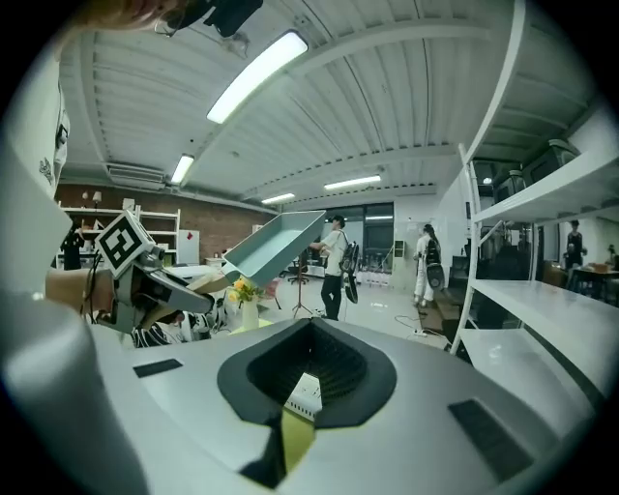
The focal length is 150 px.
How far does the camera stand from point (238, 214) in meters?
4.593

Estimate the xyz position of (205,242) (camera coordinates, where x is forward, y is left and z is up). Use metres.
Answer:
(3.771, 3.078, 0.150)

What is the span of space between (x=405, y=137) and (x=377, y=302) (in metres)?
3.051

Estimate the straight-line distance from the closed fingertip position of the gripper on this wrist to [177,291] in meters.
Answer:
0.179

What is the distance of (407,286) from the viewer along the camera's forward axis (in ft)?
10.362

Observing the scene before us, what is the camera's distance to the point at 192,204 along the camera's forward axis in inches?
133.77

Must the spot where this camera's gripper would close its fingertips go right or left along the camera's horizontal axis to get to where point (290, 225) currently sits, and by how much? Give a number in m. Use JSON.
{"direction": "left", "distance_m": 0.045}

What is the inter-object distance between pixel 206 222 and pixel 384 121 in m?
4.761

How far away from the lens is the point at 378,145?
201.6cm

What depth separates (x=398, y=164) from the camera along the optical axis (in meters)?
2.496

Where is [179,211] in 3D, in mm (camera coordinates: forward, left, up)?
(2692, 3051, 842)

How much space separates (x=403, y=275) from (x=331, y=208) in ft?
10.317

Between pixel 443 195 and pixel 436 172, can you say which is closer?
pixel 436 172

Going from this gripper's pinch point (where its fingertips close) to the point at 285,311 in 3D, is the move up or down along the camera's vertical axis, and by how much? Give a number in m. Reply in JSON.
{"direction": "down", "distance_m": 1.071}

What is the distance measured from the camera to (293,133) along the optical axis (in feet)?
6.160

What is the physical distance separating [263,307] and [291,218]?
2554 mm

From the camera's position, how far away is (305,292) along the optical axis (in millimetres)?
3506

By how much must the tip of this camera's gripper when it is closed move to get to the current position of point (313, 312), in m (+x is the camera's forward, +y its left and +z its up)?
(2.325, -0.071, -1.094)

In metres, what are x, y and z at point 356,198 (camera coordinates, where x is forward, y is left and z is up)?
(4.311, -1.436, 1.513)

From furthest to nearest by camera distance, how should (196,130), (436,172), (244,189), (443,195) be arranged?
(244,189) > (443,195) > (436,172) > (196,130)

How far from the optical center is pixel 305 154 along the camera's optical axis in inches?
95.34

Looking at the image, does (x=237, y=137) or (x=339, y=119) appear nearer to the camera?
(x=339, y=119)

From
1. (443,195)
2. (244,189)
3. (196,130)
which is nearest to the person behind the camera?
(196,130)

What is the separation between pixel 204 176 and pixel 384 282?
5365 millimetres

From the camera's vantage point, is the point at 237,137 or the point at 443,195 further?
the point at 443,195

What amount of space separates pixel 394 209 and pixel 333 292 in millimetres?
3088

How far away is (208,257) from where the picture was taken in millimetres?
3849
